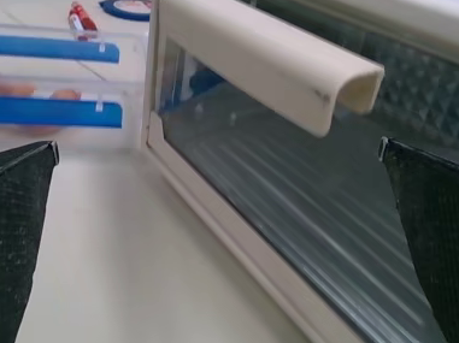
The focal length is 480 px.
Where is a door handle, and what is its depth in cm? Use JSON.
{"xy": [268, 57], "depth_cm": 18.5}
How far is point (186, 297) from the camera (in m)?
0.27
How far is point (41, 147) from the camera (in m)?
0.09
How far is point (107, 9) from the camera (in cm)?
78.5
